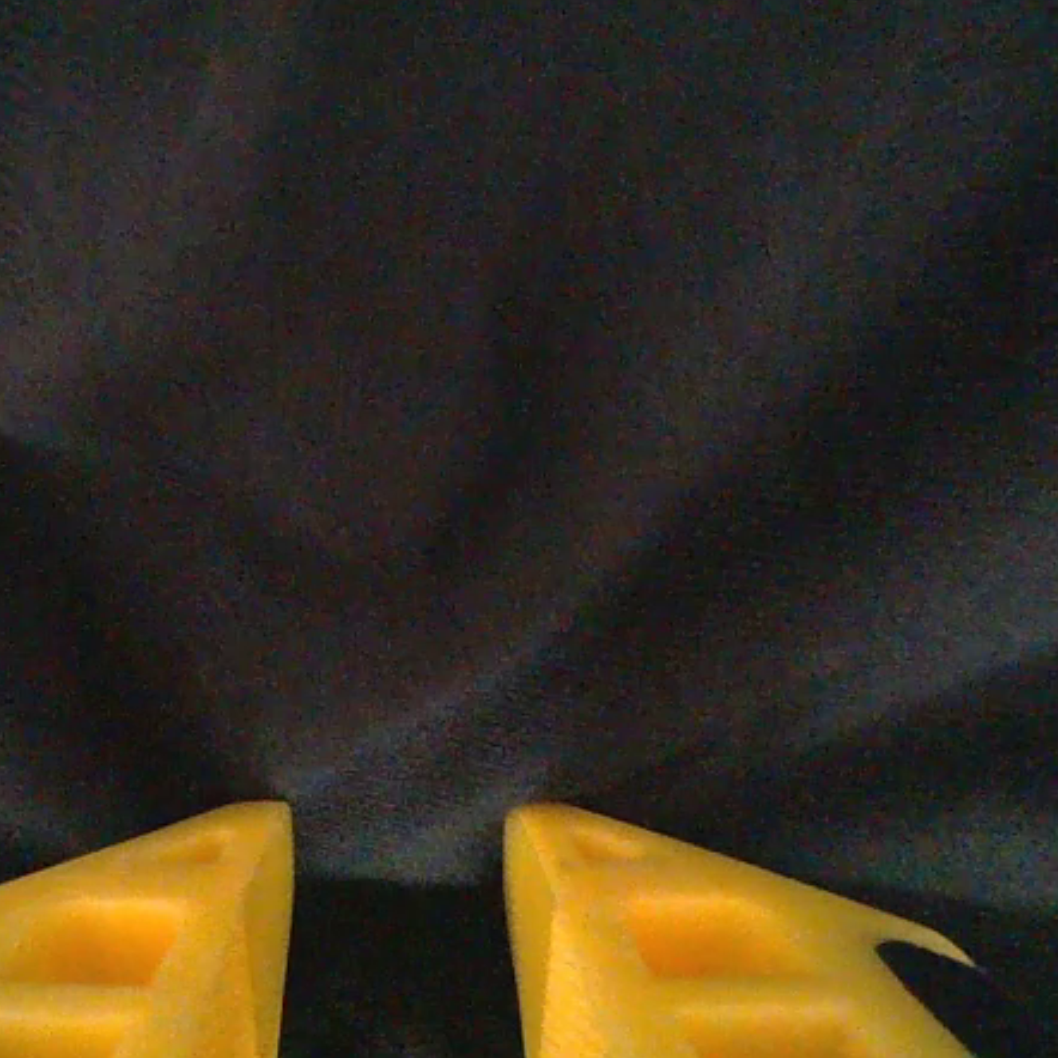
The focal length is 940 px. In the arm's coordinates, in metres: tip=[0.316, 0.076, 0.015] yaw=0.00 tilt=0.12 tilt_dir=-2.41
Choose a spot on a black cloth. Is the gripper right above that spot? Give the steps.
Black cloth: pixel (400, 379)
Spot straight below the gripper: (406, 798)
Gap right in the picture: about -0.001 m
Gap up in the picture: about 0.045 m
Picture right, in the arm's axes = (cos(yaw), sin(yaw)) = (cos(0.00), sin(0.00)) = (1.000, 0.000)
Picture up, in the arm's axes = (-sin(yaw), cos(yaw)) = (0.000, 1.000)
Move = gap right * picture right + gap up * picture up = -0.001 * (1.000, 0.000) + 0.045 * (0.000, 1.000) = (-0.001, 0.045) m
New position = tip + move = (0.316, 0.076) + (-0.001, 0.045) = (0.315, 0.121) m
Length of the move = sqrt((-0.001)^2 + 0.045^2) = 0.045 m
Lined up (within 0.02 m)? 0.045 >= 0.02, so no
